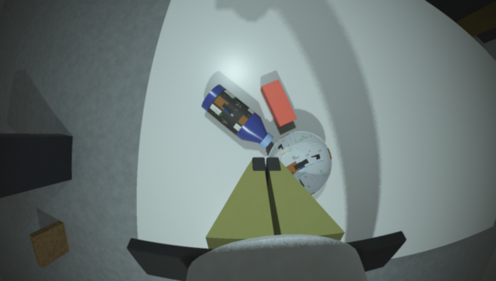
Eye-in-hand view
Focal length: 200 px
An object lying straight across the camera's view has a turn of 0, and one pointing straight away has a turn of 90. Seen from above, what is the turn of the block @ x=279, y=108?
Approximately 66 deg.
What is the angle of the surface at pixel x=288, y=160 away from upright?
Approximately 90 deg.
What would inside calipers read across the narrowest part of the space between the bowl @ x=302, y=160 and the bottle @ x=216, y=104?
Approximately 0.9 cm.
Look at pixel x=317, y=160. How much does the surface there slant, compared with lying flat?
Approximately 50 deg.
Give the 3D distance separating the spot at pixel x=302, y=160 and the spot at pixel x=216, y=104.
Approximately 20.9 cm.
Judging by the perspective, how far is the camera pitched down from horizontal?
Approximately 89 deg.
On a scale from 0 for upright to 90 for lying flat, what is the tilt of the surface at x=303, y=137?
Approximately 30 deg.
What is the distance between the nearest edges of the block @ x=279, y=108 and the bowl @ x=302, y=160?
Approximately 2.2 cm.
